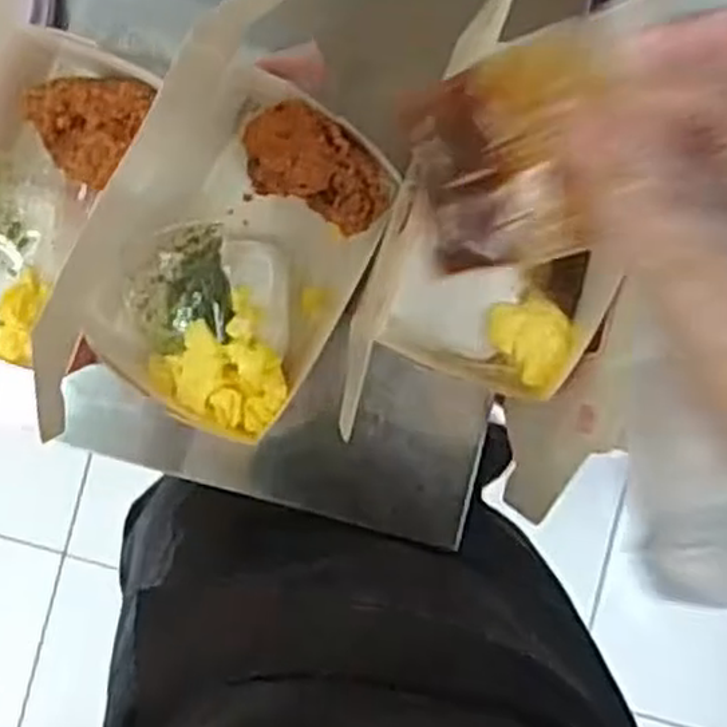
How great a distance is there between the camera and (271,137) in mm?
512

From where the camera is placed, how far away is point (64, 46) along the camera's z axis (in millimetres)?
553

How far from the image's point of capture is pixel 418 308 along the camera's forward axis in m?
0.540

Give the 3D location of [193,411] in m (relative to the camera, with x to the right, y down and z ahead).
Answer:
(-0.101, 0.026, 0.535)

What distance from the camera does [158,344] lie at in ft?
1.760

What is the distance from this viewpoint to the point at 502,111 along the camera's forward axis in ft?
0.919

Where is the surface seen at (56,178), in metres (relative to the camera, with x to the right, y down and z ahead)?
(-0.188, -0.113, 0.535)

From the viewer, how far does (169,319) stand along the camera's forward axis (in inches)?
20.99

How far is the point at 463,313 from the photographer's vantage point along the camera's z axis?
21.12 inches

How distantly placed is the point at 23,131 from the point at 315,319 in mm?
227

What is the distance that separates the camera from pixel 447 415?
0.598 m

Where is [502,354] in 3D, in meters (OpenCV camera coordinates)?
(0.077, -0.008, 0.536)

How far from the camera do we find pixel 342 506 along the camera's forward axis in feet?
2.022
